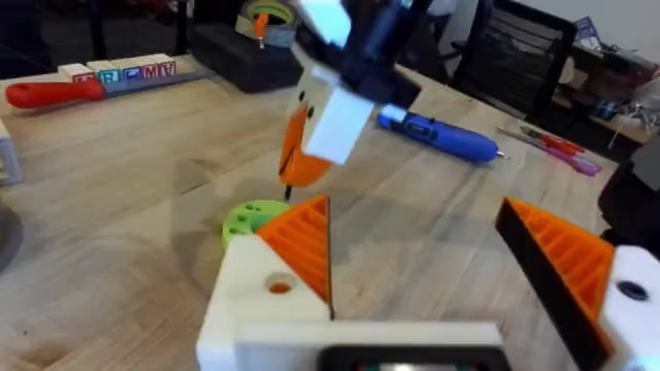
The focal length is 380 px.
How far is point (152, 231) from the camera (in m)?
0.353
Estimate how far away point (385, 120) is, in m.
0.640
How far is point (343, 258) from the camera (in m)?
0.387
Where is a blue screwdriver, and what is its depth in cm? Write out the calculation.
Position in the image: (438, 135)
Opposite edges: (433, 148), (442, 120)
Apparent size = sqrt((442 - 433)^2 + (148 - 120)^2) = 29 px
True size ≈ 4.7 cm
Distance from the camera = focal length * true size / apparent size = 380 * 4.7 / 29 = 61.6 cm
